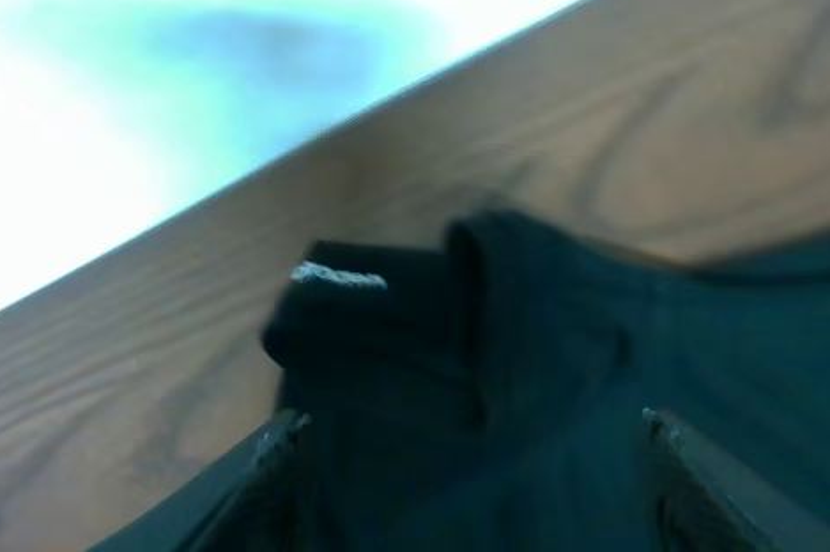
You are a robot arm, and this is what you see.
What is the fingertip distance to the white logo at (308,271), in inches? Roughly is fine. Approximately 6 in.
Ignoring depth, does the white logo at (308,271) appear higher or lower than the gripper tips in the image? Higher.
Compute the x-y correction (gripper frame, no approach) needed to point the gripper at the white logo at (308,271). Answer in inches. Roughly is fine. Left 3 in, down 2 in.
